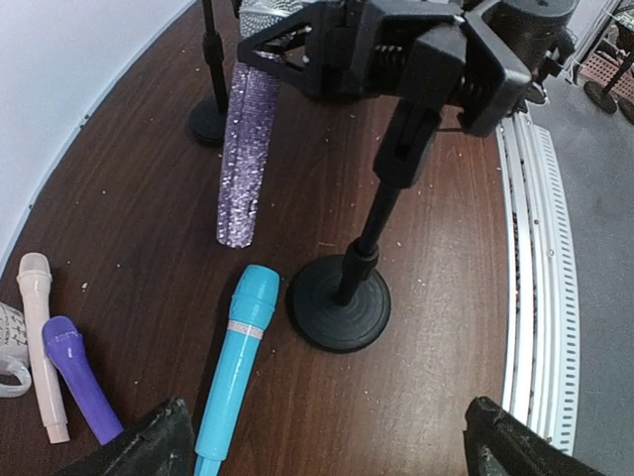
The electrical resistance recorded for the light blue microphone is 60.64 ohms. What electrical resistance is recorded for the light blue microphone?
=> 60.64 ohms
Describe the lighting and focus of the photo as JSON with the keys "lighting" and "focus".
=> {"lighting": "fairly even indoor light", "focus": "mostly sharp"}
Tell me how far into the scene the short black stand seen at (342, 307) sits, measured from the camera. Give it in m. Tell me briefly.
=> 0.343 metres or so.
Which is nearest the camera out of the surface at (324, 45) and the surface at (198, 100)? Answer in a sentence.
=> The surface at (324, 45) is nearer.
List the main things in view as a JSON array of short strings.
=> ["light blue microphone", "purple microphone", "pale pink microphone", "glittery purple microphone", "black stands with round bases", "white mug", "dark wooden table", "black gripper"]
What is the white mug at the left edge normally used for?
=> It is normally used for drinking hot drinks such as coffee or tea.
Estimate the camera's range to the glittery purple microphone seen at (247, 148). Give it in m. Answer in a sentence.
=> The camera is 0.261 metres from the glittery purple microphone seen at (247, 148).
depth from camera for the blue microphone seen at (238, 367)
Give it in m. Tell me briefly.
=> Approximately 0.296 metres.
